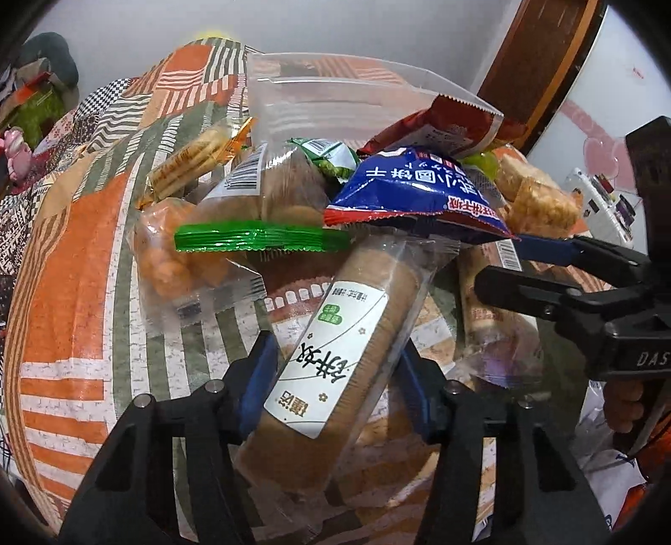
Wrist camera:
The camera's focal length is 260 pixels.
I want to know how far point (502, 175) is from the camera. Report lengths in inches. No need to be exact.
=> about 9 inches
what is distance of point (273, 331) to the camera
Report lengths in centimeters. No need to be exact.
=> about 12 centimeters
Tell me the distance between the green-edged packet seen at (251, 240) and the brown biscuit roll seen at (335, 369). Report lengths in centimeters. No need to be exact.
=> about 6 centimeters
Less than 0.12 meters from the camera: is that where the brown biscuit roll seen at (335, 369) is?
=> yes
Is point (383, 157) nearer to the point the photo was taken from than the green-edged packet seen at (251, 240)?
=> no
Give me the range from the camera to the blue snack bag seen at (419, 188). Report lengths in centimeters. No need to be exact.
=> about 12 centimeters
